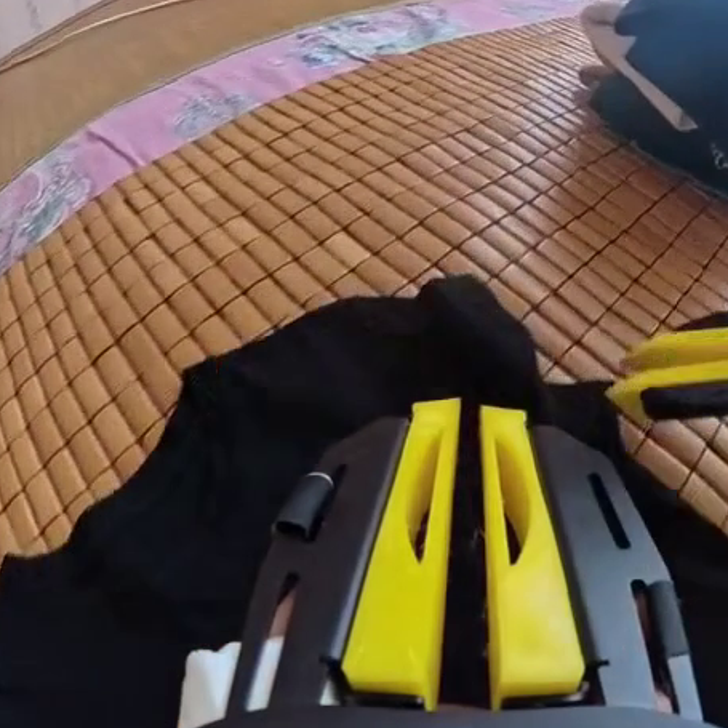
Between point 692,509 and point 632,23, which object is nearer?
point 692,509

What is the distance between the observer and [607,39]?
0.37 metres

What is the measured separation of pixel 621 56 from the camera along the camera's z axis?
0.36 m

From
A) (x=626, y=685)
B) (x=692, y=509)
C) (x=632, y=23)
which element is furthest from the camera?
(x=632, y=23)

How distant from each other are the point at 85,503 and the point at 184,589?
8.1 centimetres

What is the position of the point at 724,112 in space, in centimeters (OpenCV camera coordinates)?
(33.3, -26.5, 30.9)

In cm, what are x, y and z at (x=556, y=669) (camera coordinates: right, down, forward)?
(2.6, 4.5, 5.2)

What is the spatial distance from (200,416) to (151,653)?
4.72 inches

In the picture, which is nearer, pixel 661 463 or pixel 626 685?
pixel 626 685

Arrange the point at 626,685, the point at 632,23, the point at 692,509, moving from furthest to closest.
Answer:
the point at 632,23, the point at 692,509, the point at 626,685

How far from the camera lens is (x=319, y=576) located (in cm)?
7.4

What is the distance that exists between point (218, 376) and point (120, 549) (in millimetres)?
102

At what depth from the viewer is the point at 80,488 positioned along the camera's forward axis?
0.23 m

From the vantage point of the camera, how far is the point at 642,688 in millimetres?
45

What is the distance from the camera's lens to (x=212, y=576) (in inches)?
7.63

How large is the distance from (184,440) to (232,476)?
35 millimetres

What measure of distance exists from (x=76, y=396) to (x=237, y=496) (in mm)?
134

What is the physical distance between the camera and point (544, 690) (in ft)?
0.17

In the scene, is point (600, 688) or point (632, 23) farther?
point (632, 23)

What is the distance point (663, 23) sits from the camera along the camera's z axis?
0.978ft

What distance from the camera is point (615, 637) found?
0.175 ft

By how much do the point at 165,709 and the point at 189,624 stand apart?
0.04 m

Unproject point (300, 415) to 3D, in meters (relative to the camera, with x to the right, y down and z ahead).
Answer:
(-0.033, 0.025, 0.230)
